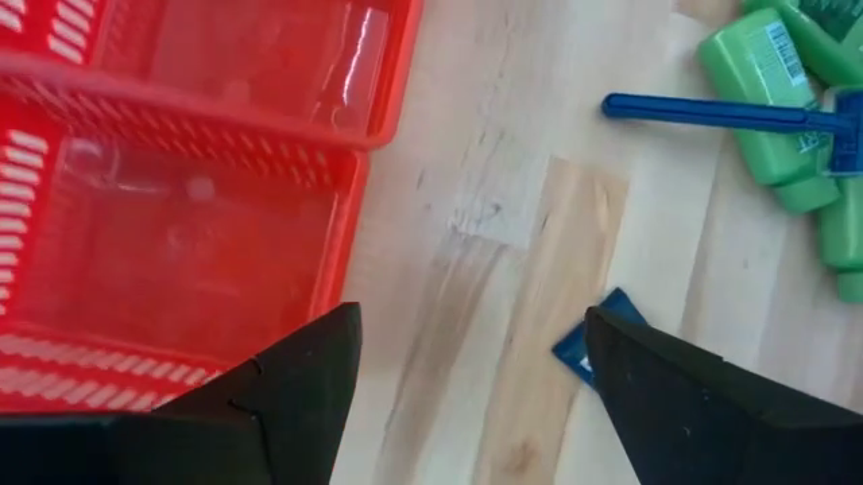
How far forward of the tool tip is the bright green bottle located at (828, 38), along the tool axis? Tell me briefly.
About 14.3 centimeters.

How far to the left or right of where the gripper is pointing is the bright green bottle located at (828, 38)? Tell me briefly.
Best guess: 18.6 centimeters to the right.

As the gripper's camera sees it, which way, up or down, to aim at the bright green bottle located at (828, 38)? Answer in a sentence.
I'd say up.

